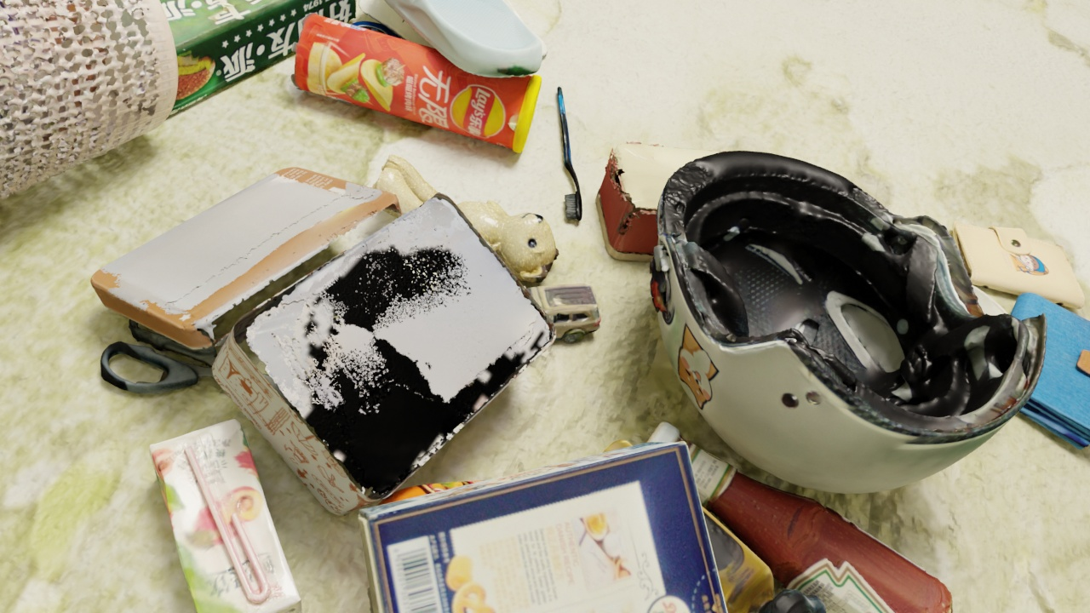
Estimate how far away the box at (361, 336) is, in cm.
51.1
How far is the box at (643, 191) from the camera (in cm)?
67.8
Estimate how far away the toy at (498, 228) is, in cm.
61.7
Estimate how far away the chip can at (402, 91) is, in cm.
70.8
